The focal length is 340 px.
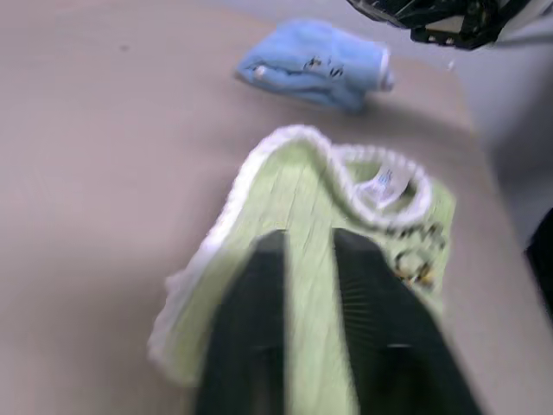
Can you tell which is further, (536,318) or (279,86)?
(279,86)

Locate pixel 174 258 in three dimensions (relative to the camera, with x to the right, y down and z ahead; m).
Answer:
(-0.061, 0.030, 0.203)

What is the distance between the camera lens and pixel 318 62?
0.370 meters

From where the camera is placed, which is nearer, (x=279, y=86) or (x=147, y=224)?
(x=147, y=224)

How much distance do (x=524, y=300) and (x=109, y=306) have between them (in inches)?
10.19

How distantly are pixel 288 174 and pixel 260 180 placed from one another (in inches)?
0.66

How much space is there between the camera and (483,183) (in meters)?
0.320

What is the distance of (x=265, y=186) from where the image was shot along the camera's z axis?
0.175 metres

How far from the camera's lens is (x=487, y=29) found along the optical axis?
171 mm

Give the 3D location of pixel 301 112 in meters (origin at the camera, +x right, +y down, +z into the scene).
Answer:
(0.027, -0.102, 0.362)

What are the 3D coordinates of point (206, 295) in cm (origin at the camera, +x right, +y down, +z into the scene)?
(-2.6, 3.3, 12.9)

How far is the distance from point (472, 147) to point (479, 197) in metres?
0.093

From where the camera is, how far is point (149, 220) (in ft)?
0.725

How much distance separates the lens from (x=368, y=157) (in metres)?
0.235

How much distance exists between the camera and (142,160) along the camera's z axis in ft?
0.859

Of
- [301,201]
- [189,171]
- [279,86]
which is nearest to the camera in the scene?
[301,201]

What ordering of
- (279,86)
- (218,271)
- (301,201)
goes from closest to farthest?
1. (218,271)
2. (301,201)
3. (279,86)

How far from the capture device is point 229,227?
15.4 centimetres

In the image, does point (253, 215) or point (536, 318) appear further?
point (536, 318)

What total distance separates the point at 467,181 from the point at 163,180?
10.65 inches

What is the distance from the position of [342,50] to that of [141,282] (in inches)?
12.52

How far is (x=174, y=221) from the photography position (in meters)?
0.224

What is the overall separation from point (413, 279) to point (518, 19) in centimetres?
13.9
